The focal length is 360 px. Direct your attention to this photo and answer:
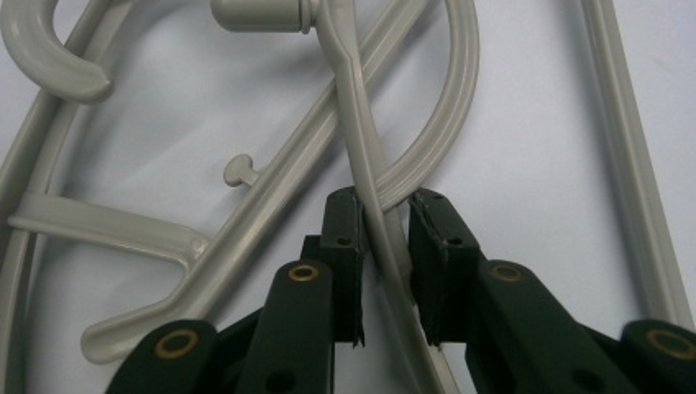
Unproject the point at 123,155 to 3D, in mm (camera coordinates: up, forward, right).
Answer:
(14, 114, -73)

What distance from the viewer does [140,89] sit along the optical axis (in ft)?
0.395

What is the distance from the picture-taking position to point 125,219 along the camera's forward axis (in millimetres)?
99

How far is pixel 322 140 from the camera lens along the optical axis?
0.092 m

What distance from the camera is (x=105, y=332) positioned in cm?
8.0

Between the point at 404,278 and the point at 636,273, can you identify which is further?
the point at 636,273

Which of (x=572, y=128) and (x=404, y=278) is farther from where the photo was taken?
(x=572, y=128)

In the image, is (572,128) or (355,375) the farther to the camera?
(572,128)

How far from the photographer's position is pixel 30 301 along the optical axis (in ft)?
0.332

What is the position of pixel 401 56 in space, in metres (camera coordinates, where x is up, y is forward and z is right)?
(0.051, 0.129, 0.019)

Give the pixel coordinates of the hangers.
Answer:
(370, 173)

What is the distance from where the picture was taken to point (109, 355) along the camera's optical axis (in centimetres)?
8.0

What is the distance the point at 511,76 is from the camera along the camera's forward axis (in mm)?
131

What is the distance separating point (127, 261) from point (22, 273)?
25 millimetres

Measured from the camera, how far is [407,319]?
8.7 cm

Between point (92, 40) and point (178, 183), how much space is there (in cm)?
4.6

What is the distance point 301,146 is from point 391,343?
2.43 inches

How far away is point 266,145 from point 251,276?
43 millimetres
